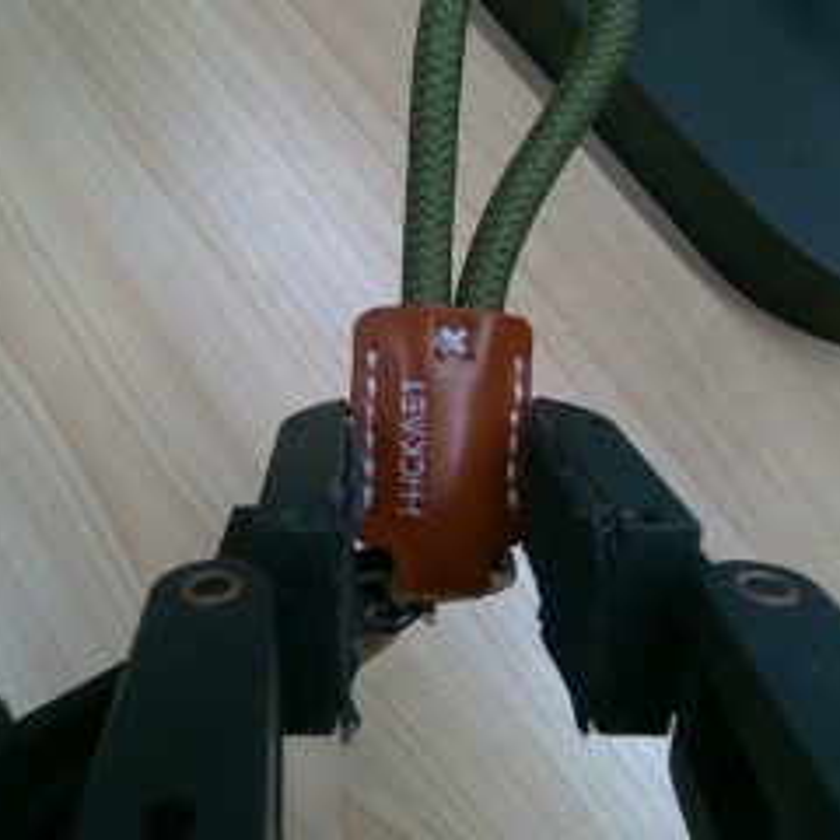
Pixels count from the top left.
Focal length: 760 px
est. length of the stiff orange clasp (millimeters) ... 37
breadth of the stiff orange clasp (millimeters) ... 21
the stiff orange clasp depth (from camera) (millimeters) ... 97
